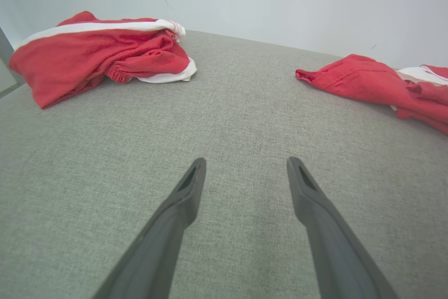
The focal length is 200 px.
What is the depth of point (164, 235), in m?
0.07
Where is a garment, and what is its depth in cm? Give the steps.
Pixel: (357, 78)
Edge pixels: (398, 116), (411, 81)
Size in the image = sqrt((411 - 398)^2 + (116 - 81)^2) = 37 px
Real size ≈ 4.1 cm
Depth = focal length * real size / size in the image = 200 * 4.1 / 37 = 22.2 cm
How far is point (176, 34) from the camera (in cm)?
24.0
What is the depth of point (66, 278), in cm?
12.2
